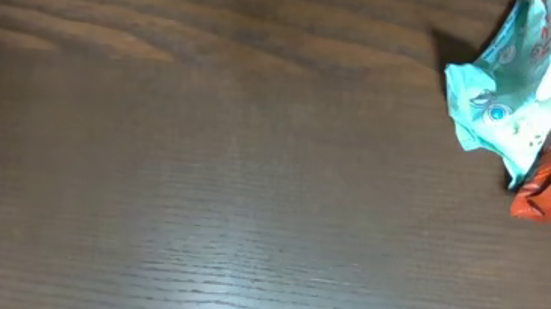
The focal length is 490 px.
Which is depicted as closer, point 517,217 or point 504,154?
point 504,154

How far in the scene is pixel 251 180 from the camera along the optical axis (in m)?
0.276

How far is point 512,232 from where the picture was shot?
0.272m

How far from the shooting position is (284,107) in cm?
27.4

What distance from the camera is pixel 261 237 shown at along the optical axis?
278 millimetres

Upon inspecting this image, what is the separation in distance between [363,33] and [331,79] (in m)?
0.030

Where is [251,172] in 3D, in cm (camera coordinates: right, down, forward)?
(-1.3, 1.0, 27.6)

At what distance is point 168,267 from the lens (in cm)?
28.0

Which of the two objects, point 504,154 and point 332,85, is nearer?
point 504,154

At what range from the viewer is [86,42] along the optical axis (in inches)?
10.89

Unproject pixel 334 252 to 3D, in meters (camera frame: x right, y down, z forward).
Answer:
(0.034, 0.056, 0.276)

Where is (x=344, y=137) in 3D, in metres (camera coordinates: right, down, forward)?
(0.039, -0.009, 0.273)

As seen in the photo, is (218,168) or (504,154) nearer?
(504,154)

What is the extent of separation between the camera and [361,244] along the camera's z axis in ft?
0.904

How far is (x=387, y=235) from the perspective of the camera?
27.5 centimetres

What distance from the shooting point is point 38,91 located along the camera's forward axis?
0.915 ft

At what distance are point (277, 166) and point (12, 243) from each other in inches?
6.11

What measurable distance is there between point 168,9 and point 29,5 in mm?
73

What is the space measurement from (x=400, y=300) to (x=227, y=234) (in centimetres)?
10.8

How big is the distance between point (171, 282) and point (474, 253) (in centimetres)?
17.6

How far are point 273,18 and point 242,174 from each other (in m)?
0.086
